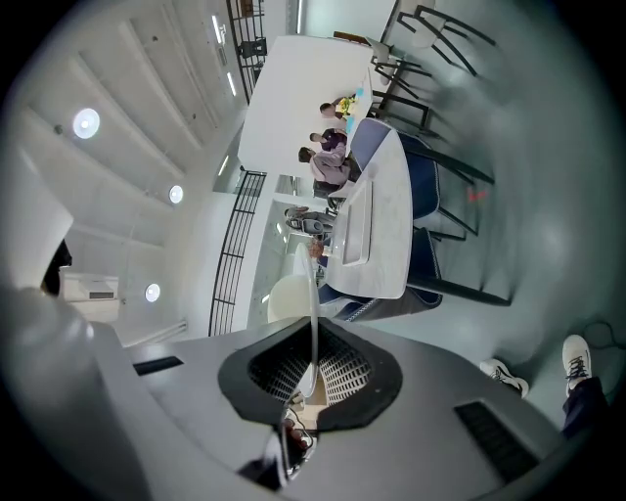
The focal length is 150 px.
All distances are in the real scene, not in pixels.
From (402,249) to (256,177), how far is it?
5.58 m

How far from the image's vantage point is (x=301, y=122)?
253.2 cm

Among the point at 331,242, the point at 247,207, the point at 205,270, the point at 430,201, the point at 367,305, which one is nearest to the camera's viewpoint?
the point at 367,305

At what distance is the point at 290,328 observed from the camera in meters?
0.09

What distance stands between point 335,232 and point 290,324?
127.1cm

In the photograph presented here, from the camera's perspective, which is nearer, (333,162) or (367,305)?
(367,305)

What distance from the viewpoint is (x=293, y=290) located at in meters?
0.12

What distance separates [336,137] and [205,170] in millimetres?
4784

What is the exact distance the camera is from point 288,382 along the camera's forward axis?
7.2 cm

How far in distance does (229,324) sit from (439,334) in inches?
189.47

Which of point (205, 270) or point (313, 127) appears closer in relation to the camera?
point (313, 127)

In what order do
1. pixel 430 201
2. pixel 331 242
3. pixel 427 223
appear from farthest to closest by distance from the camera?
pixel 331 242
pixel 427 223
pixel 430 201

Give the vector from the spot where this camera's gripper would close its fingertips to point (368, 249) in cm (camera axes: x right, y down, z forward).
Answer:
(20.5, -4.5, 43.4)

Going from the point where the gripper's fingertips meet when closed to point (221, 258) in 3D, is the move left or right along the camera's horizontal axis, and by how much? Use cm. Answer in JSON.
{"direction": "left", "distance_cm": 281.6}

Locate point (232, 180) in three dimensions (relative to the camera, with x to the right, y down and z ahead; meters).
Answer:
(-3.069, -2.442, 4.737)

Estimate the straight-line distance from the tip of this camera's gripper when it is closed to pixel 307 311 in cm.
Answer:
0.4

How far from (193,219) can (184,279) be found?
1.96m

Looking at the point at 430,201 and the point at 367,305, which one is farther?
the point at 430,201

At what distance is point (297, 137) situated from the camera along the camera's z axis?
294.6 centimetres

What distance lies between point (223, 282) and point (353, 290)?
4412mm

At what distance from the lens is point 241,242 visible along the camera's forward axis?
13.762 ft

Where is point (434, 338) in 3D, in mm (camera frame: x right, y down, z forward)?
(799, 613, 739)

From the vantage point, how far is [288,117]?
8.079 feet

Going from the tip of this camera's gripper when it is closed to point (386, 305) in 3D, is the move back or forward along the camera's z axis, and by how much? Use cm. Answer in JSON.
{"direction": "forward", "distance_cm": 32.2}

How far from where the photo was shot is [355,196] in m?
0.78

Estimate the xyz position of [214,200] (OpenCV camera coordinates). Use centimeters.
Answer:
(-339.9, -157.6, 427.5)

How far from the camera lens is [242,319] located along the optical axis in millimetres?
3770
